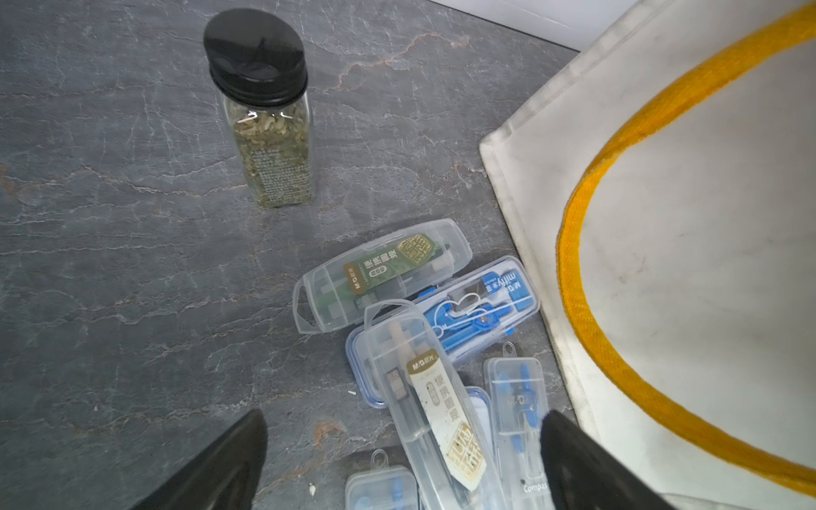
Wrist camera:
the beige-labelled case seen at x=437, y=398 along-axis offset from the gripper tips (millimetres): 54
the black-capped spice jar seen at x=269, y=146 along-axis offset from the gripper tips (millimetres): 100
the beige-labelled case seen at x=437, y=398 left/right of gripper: right
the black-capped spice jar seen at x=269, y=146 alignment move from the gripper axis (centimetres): left: 7.3, up: 6.9
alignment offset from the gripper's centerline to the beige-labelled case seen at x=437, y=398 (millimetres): right: 19, down: 58
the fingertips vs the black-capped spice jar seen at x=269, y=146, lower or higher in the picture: lower
